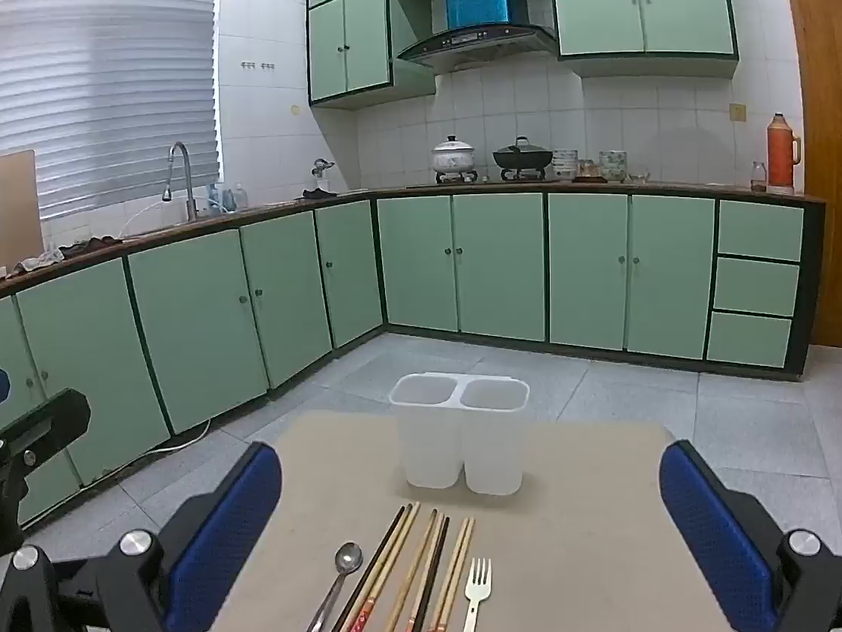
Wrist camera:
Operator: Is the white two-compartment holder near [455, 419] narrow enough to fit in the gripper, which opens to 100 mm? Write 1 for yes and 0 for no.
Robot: 0
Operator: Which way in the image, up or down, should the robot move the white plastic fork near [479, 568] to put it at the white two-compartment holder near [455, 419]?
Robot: Up.
